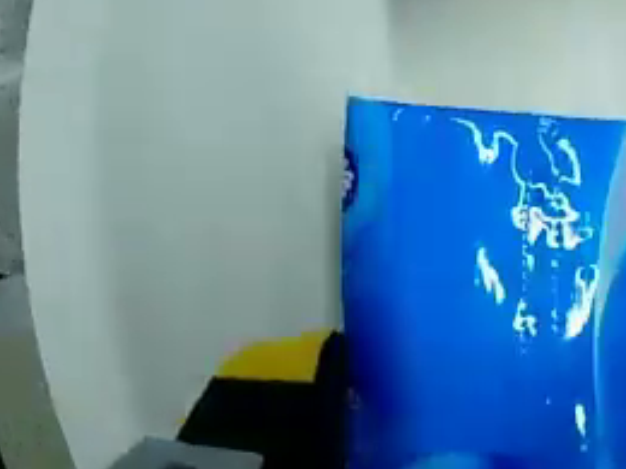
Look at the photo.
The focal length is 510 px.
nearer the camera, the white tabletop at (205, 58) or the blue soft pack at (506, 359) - The blue soft pack.
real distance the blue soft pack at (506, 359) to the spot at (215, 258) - 0.119 m.
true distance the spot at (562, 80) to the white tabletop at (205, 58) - 0.144 m.
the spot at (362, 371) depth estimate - 0.119 m.
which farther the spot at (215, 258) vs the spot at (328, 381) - The spot at (215, 258).
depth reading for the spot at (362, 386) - 0.120 m.
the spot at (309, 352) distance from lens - 0.110 m.
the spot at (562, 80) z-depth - 0.165 m.
